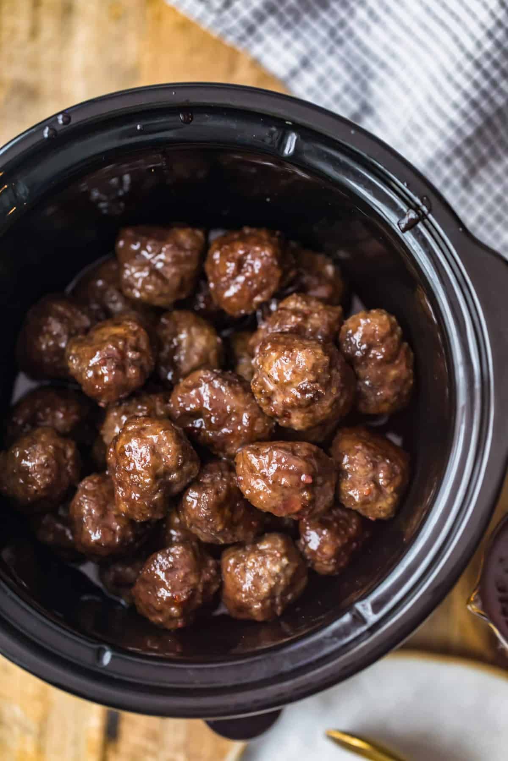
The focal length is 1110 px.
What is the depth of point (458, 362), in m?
0.390
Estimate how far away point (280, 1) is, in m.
0.500
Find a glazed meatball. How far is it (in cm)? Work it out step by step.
Position in the image: (378, 361)
Endpoints: (365, 311), (390, 412)
Apparent span = √((390 - 365)² + (412 - 311)²) = 104 px
Real span ≈ 3.9 cm
Depth = focal length × real span / apparent span = 1110 × 3.9 / 104 = 41.6 cm
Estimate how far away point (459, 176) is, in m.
0.517
